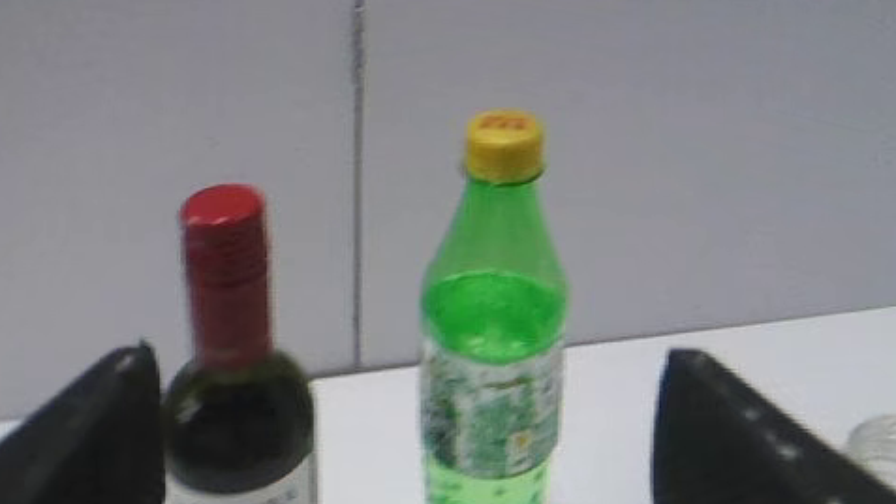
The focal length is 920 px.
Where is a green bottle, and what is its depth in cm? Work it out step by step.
Position in the image: (493, 388)
Edges: (421, 370), (562, 373)
Apparent size = √((562 - 421)² + (373 - 370)²) = 141 px
Real size ≈ 5.7 cm
Depth = focal length · real size / apparent size = 920 · 5.7 / 141 = 37.2 cm
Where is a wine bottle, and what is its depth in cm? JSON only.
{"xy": [239, 444], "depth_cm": 31.4}
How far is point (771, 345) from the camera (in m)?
0.607
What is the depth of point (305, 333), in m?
0.575
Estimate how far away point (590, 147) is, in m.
0.547
